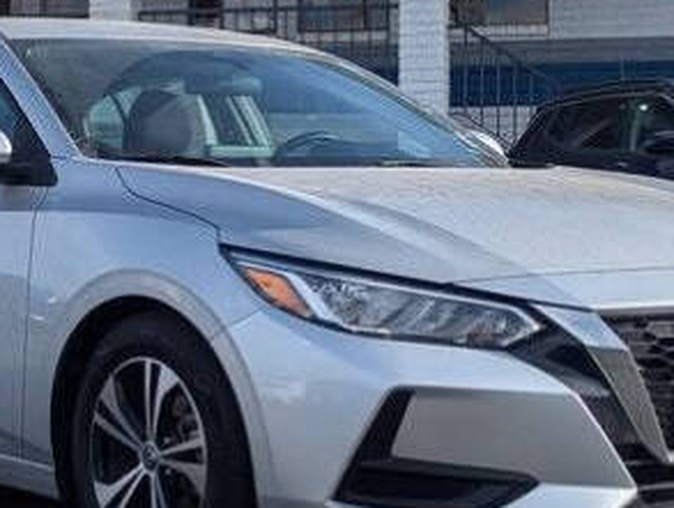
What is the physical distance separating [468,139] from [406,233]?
5.61 ft

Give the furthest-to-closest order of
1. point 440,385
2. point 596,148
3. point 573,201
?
point 596,148 → point 573,201 → point 440,385

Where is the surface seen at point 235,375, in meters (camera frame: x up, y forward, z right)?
(-0.30, 4.43, -0.25)

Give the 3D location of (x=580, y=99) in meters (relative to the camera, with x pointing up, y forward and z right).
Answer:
(1.07, 12.27, 1.69)

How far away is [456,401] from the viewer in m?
4.22

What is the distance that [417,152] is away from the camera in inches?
225

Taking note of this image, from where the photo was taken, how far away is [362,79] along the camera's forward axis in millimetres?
6245

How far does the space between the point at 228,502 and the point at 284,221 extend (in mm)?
721

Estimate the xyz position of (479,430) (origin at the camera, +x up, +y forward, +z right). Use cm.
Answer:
(-42, 424, 34)

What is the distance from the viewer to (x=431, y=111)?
6209mm

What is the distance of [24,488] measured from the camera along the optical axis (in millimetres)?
5190

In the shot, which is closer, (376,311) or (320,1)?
(376,311)

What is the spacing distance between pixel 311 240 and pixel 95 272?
717 mm

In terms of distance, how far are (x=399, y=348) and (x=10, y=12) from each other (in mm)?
17174

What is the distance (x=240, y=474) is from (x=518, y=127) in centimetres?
1458

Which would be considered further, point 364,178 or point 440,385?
point 364,178

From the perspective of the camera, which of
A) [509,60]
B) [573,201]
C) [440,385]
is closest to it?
[440,385]

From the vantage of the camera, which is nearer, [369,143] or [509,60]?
[369,143]

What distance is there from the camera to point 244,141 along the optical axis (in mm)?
5404

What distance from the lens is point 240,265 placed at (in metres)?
4.49

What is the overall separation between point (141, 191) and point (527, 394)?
4.17 ft

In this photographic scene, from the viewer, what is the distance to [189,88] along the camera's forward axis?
5.57 metres

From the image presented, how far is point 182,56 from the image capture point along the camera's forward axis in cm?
574
